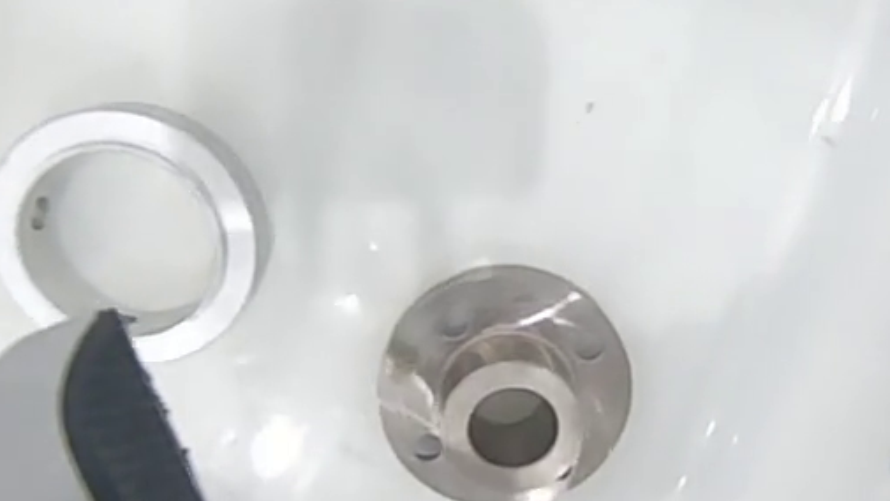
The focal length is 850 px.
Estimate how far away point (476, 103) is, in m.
0.171
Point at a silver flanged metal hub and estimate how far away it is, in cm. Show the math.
Position in the image: (593, 374)
Opposite edges: (378, 387), (631, 387)
Span in pixels = 631 - 378 = 253 px
Physical span: about 5.7 cm
Depth = focal length * physical span / span in pixels = 850 * 5.7 / 253 = 19.2 cm
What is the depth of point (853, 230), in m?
0.191
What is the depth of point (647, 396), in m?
0.200
